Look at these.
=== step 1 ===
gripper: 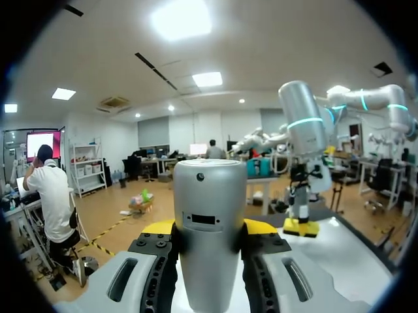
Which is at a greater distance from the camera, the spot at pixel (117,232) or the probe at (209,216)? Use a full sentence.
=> Of the pair the spot at pixel (117,232) and the probe at (209,216), the one farther out is the spot at pixel (117,232).
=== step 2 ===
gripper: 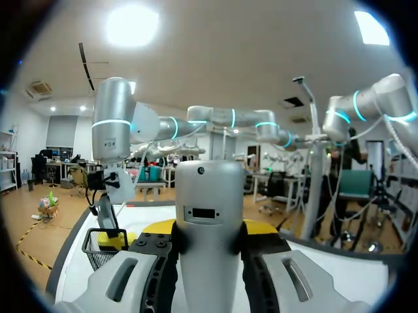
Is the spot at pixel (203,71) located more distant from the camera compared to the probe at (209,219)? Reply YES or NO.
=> YES
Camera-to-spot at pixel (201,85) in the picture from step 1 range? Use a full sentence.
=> As far as I can tell, the spot at pixel (201,85) in the picture from step 1 is 3.01m from the camera.
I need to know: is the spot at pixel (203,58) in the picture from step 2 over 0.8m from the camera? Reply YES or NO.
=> YES
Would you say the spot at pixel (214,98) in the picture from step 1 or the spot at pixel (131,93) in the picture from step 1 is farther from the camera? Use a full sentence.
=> From the camera's viewpoint, the farther of the spot at pixel (214,98) in the picture from step 1 and the spot at pixel (131,93) in the picture from step 1 is the spot at pixel (214,98) in the picture from step 1.
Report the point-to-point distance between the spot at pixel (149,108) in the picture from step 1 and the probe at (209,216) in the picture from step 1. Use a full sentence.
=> Between the spot at pixel (149,108) in the picture from step 1 and the probe at (209,216) in the picture from step 1, the distance is 4.79m.
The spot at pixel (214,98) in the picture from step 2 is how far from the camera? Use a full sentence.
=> The picture puts the spot at pixel (214,98) in the picture from step 2 at a depth of 3.20m.
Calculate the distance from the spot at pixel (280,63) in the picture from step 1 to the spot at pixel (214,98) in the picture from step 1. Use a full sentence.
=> The distance separating the spot at pixel (280,63) in the picture from step 1 and the spot at pixel (214,98) in the picture from step 1 is roughly 2.23m.
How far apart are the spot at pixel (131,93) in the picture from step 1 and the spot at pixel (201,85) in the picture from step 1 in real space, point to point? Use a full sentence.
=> A string stretched from the spot at pixel (131,93) in the picture from step 1 to the spot at pixel (201,85) in the picture from step 1 would measure 1.81m.
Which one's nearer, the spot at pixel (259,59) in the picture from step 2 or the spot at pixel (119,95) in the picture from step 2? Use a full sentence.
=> Between the spot at pixel (259,59) in the picture from step 2 and the spot at pixel (119,95) in the picture from step 2, the one closer to the camera is the spot at pixel (119,95) in the picture from step 2.
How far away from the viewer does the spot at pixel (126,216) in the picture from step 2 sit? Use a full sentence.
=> The distance between the lens and the spot at pixel (126,216) in the picture from step 2 is 0.45m.
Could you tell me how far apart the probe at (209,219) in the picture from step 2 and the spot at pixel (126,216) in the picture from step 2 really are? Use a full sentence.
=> A string stretched from the probe at (209,219) in the picture from step 2 to the spot at pixel (126,216) in the picture from step 2 would measure 0.53m.
